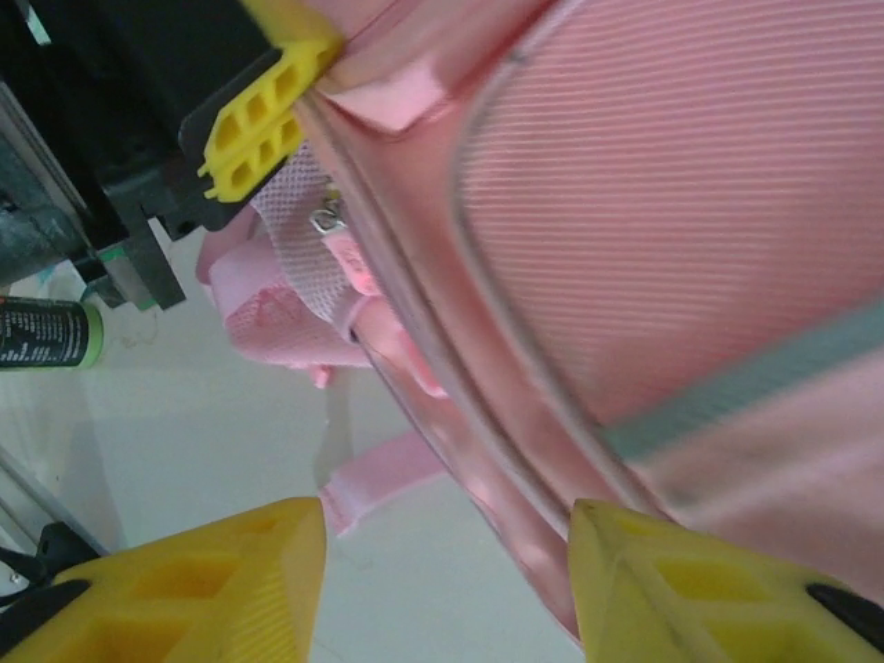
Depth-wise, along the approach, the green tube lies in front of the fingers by 24.4 cm.
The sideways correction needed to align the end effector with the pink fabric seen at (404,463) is 1.9 cm left.
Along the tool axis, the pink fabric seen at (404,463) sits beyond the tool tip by 13.5 cm.
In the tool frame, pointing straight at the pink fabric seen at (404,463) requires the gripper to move down.
